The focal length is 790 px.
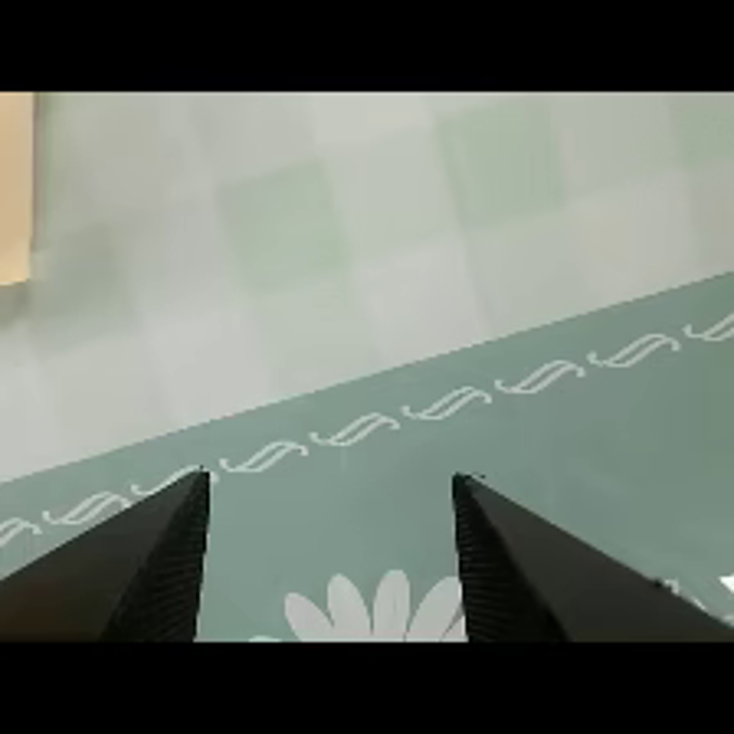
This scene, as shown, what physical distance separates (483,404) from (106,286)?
14.1cm

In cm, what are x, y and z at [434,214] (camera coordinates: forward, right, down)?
(27.3, 3.2, -5.7)

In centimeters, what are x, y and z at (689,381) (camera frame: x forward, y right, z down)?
(28.7, 12.7, 0.1)

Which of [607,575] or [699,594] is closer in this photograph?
[607,575]

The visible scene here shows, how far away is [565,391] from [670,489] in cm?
5.6

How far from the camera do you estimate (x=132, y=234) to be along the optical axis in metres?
0.272

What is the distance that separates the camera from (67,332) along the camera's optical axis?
0.279 m

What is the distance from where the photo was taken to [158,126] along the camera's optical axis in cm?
26.5

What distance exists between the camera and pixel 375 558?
0.978 feet

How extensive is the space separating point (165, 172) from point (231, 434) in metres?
0.095

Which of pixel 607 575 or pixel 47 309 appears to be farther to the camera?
pixel 47 309

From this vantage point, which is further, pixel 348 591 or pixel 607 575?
pixel 348 591

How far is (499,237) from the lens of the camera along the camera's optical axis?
0.902 feet

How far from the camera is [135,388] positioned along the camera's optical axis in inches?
11.16

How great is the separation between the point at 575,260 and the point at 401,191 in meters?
0.066

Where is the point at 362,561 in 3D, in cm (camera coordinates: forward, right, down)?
(29.8, 0.8, 6.9)

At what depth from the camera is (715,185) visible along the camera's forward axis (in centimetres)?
27.2

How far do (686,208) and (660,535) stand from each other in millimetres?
122

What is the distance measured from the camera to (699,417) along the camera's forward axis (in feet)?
0.951

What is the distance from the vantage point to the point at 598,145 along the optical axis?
0.269m

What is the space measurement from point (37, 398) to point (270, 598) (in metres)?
0.114
